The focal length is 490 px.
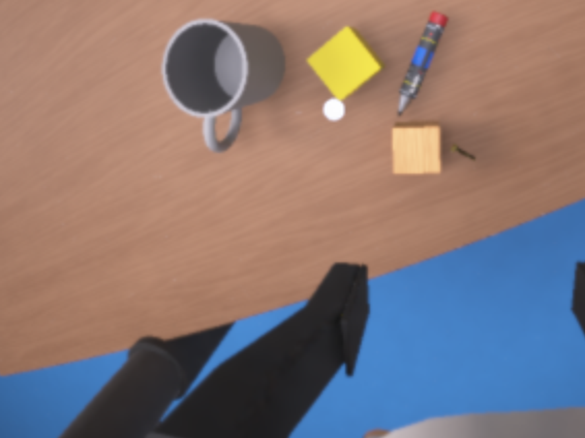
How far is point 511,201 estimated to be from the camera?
422mm

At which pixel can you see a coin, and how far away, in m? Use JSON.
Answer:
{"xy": [333, 110], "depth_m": 0.440}

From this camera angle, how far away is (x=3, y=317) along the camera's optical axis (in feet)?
2.31

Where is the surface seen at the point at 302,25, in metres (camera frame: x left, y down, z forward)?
(-0.004, -0.176, 0.425)

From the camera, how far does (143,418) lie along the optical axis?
496 millimetres

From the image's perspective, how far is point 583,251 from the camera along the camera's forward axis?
1215 millimetres

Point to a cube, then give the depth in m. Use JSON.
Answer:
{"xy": [416, 147], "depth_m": 0.393}

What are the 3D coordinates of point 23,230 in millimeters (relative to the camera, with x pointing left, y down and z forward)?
(380, 30, 621)

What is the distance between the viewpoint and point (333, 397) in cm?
162.1

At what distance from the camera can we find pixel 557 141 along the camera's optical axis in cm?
39.1

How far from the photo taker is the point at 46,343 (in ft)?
2.25

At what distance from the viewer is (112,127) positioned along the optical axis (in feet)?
1.71

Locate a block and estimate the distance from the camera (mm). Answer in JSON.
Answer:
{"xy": [346, 63], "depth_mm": 382}

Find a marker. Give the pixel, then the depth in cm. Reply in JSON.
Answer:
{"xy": [422, 60], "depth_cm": 38.9}

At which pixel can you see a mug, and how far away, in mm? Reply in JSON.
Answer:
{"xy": [218, 71], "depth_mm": 459}
